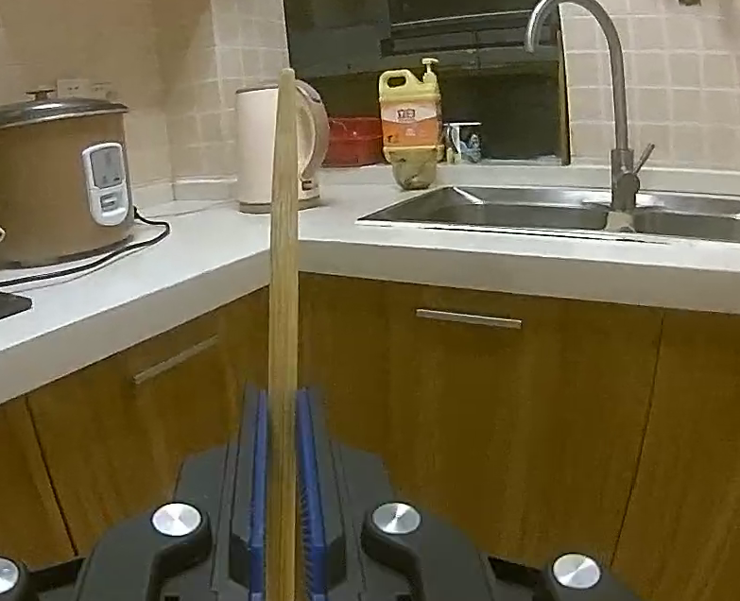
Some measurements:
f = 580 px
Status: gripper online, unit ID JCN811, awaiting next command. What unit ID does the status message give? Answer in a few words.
JCN811
Tell me the distance between the camera and the L-shaped white counter located at (135, 296). Measure in millimeters. Number only.
595
By how much does the camera's distance to the surface at (545, 189) exceed its distance to the surface at (651, 434)? Measure in millimeters. Number only.
454
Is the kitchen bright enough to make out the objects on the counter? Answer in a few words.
Yes, bright enough
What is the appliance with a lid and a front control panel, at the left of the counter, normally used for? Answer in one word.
Cooking
Which lies at the greater depth: the rice cooker located at (50, 173) or the sink located at (589, 211)?
sink
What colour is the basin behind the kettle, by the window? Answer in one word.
Red
In this picture, how far from the camera is the surface at (321, 33)? Measure in millimeters. Number only.
1404
